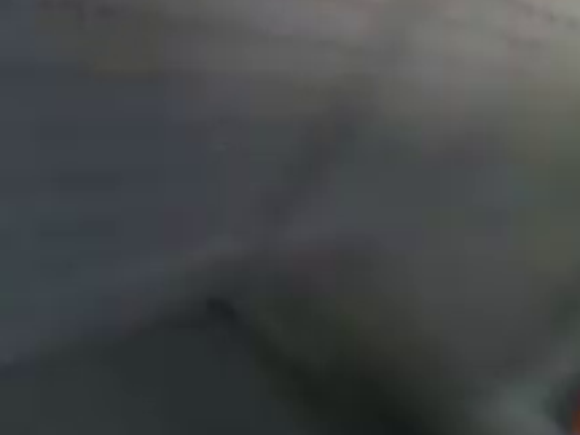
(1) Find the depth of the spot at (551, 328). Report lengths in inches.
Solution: 30.9
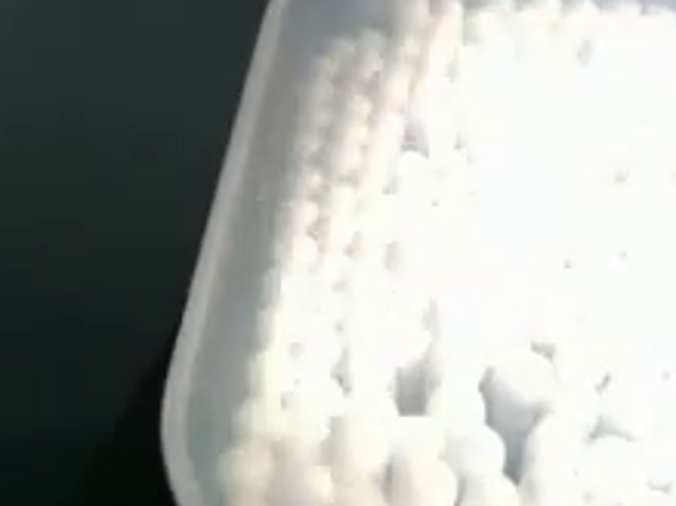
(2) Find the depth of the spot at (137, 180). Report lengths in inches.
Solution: 8.4
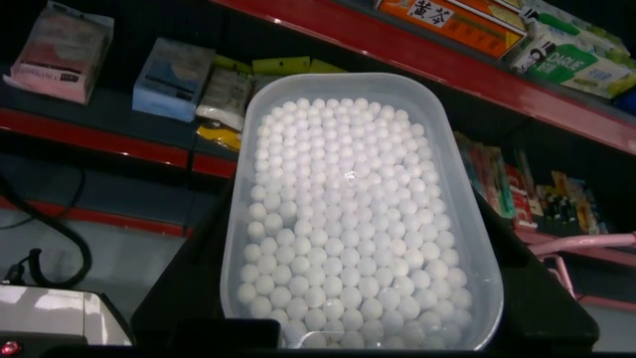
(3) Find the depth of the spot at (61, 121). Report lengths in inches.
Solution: 24.7
